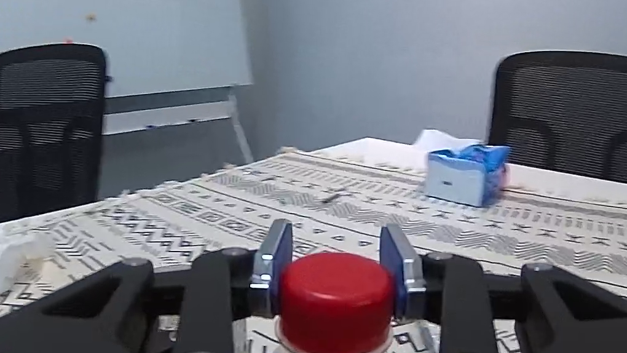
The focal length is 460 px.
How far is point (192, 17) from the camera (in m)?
2.100
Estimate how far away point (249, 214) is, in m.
0.644
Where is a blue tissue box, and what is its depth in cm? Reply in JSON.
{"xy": [469, 176], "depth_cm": 68.7}
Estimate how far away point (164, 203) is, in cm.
67.4
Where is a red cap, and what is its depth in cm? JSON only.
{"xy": [336, 298], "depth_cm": 10.0}
